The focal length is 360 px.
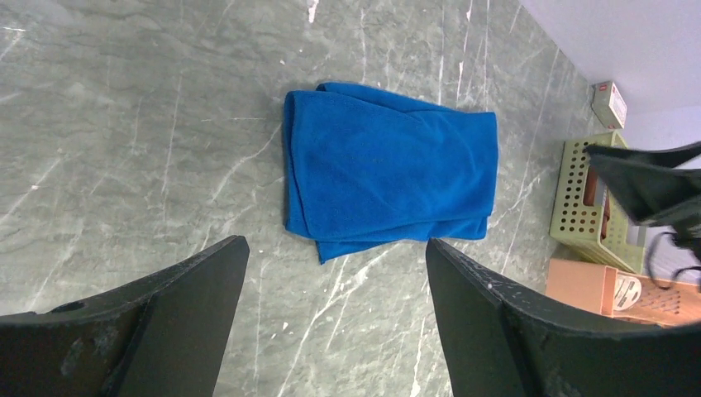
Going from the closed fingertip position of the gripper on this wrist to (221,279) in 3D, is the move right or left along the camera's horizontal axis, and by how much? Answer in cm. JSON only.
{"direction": "left", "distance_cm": 3.8}

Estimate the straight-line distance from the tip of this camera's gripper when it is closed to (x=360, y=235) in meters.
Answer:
0.202

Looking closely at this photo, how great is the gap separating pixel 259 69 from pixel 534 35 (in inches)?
20.09

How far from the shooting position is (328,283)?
34.1cm

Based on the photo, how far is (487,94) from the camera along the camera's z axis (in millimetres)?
504

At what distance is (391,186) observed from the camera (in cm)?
37.3

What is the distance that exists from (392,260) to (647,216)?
0.871ft

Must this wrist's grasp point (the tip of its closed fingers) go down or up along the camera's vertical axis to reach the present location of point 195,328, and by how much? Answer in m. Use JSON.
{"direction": "down", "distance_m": 0.019}

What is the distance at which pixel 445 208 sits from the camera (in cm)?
42.9

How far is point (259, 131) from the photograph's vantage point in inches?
11.50

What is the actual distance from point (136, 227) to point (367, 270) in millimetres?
217

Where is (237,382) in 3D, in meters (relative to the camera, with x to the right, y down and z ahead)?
(-0.091, 0.148, 0.288)

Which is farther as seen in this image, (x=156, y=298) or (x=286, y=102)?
(x=286, y=102)

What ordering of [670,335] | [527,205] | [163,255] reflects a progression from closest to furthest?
[670,335] < [163,255] < [527,205]

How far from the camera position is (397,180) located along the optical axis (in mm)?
379

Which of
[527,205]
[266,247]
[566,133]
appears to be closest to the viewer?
[266,247]

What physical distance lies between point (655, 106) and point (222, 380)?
3.345 feet

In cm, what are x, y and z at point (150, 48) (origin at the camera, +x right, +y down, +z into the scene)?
(-13.6, -10.4, 24.1)

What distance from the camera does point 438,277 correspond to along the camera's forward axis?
128 millimetres

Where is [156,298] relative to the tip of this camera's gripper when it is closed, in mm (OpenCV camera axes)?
(-39, 5, -67)

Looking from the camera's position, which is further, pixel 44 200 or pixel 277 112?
pixel 277 112

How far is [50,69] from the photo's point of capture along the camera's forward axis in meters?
0.209

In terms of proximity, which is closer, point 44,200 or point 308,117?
point 44,200

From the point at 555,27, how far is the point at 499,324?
701 mm

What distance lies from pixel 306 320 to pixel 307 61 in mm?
234

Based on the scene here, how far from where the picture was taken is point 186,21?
0.836 feet

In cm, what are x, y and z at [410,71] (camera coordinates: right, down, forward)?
(6.9, -14.6, 40.3)
